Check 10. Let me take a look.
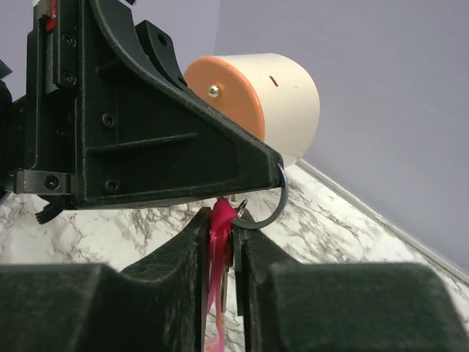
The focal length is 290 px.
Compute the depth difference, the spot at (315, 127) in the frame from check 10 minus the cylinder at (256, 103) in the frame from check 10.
Around 0.126 m, I think.
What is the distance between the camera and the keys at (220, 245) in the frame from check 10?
Estimated at 0.121 m.
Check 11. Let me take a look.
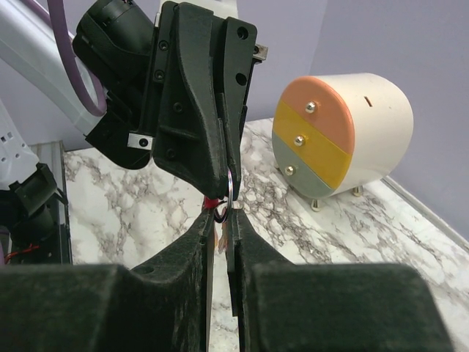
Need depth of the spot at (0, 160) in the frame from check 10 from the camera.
The depth is 0.171 m.
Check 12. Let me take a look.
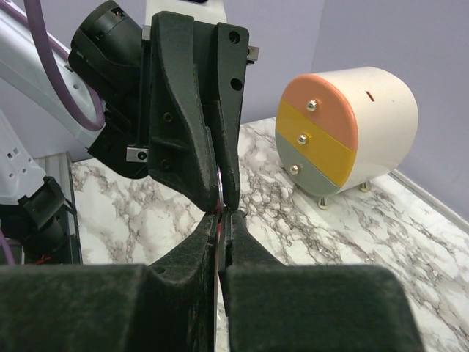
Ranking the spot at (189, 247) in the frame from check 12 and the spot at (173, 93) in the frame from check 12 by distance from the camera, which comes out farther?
the spot at (173, 93) in the frame from check 12
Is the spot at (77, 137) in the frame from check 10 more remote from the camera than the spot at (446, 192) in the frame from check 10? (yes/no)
no
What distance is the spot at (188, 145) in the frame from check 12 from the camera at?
Approximately 0.159 m.
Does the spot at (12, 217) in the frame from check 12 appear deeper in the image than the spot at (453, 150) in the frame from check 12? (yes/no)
no
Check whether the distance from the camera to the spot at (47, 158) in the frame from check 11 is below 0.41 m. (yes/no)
no
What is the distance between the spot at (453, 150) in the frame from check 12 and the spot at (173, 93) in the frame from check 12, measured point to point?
About 0.676 m apart.
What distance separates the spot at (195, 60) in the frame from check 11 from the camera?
Maybe 0.165 m.
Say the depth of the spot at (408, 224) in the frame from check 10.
I'd estimate 0.611 m.
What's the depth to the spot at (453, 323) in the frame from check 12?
0.447 m.
